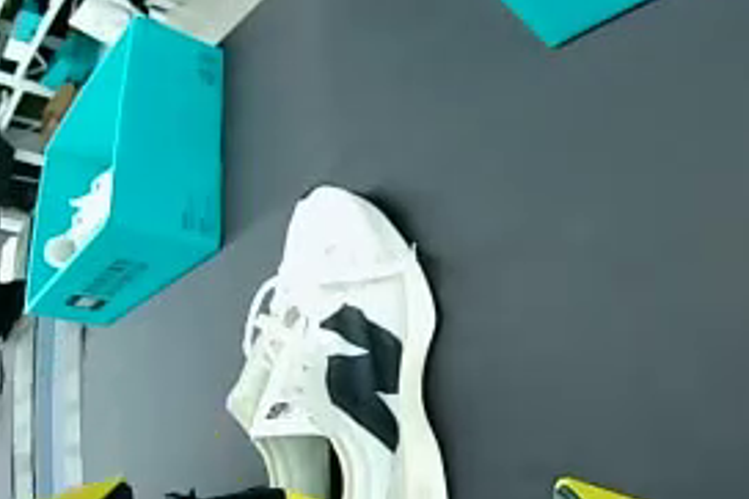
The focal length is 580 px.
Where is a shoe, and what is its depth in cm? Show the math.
Location: (337, 337)
Edges: (231, 391), (423, 376)
Size in pixels = √((423 − 231)² + (391 − 376)²) = 193 px
Real size ≈ 13.3 cm
Distance = focal length × real size / size in pixels = 580 × 13.3 / 193 = 40.0 cm
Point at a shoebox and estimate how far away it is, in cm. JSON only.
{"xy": [147, 122], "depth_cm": 61.7}
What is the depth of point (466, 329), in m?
0.387
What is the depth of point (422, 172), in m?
0.440
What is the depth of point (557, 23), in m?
0.341
